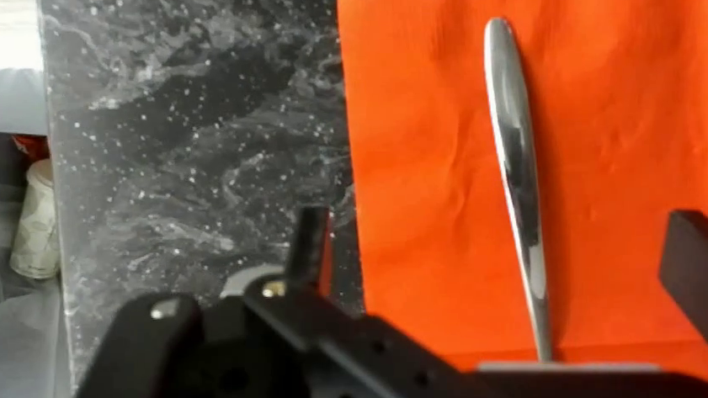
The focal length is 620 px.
Operator: what is distance of point (214, 91) to the camera
(Unit: mm)
Robot: 212 millimetres.
Operator: what is distance of point (188, 44) to the camera
(Unit: mm)
Robot: 210 millimetres.
Operator: what is distance of point (567, 231) to the camera
(Unit: mm)
Robot: 207 millimetres.
Operator: what is distance of point (236, 301) to the camera
(Unit: mm)
Robot: 120 millimetres.
Operator: what is distance of point (60, 179) to the camera
(Unit: mm)
Robot: 222 millimetres.
Operator: what is distance of point (701, 393) to the camera
(Unit: mm)
Robot: 90 millimetres.
Operator: What is the Euclidean distance between point (477, 188) and point (701, 393)? (Unit: mm)
Robot: 122 millimetres.
Operator: From the viewpoint of this shot, is point (477, 188) under 500 millimetres away? Answer yes or no.
Robot: Yes.
